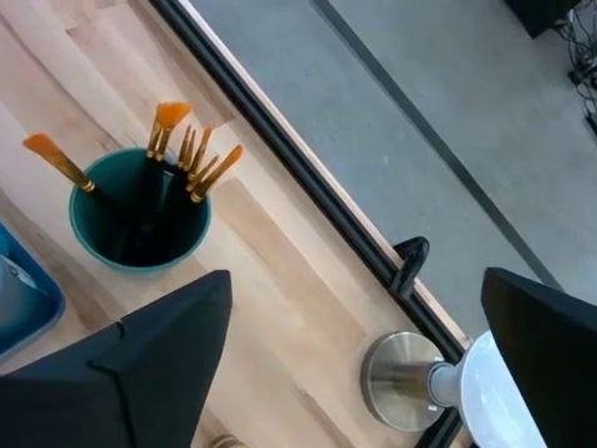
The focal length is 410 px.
Question: In the camera's view, shifting the gripper which way, right or left, would narrow the sideways gap to the cup near (133, 204)?
Answer: Left

Question: For someone facing the lens head-on, which arm, left or right, could reach the cup near (133, 204) without crossing their body?
Answer: Right

